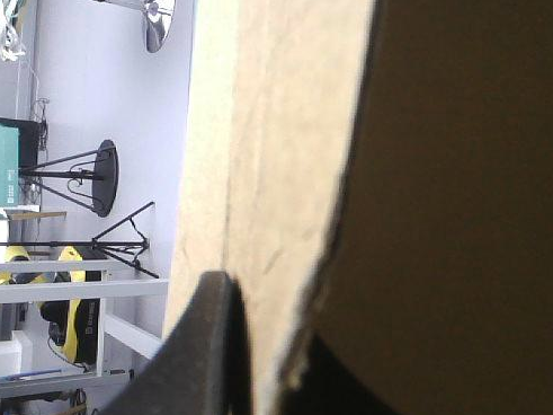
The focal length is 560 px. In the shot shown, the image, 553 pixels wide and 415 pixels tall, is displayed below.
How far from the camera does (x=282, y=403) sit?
73 mm

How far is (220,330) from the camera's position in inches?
3.62

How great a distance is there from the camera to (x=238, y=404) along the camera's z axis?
9.3 centimetres

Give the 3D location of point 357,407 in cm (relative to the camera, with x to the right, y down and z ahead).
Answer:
(1.0, 2.5, 7.3)

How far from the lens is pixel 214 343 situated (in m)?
0.09

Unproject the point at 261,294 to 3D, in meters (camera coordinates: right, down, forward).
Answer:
(-0.003, 0.016, 0.102)

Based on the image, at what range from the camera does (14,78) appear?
442.2 centimetres

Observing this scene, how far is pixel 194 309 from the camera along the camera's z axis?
0.324 feet

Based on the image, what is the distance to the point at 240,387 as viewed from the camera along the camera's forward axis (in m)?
0.09

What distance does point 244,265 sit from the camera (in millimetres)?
110

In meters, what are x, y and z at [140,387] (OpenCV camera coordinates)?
(-0.018, 0.024, 0.076)

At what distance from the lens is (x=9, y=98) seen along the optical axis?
14.366 feet
